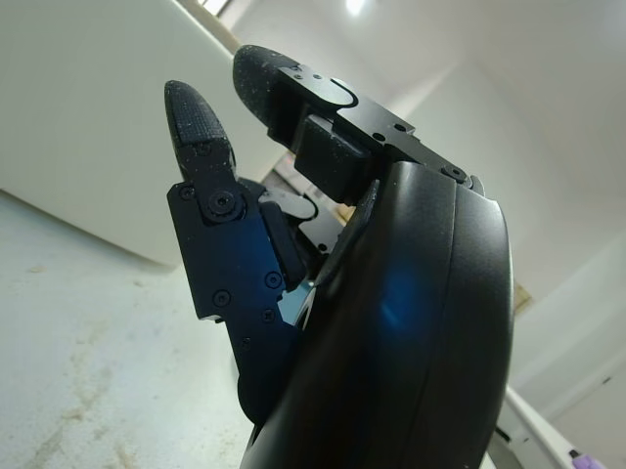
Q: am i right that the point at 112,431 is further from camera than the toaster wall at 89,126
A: No.
